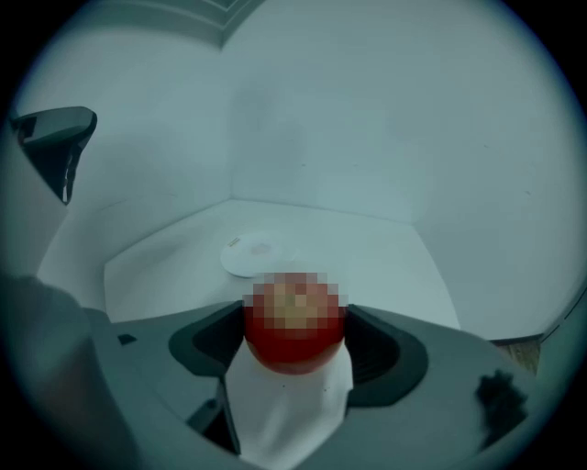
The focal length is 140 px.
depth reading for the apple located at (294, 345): 0.06m.
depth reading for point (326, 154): 0.40m.
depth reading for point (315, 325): 0.06m.
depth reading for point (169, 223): 0.44m.
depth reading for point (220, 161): 0.58m.
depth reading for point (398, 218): 0.38m.
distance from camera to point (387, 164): 0.33m.
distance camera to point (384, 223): 0.38m.
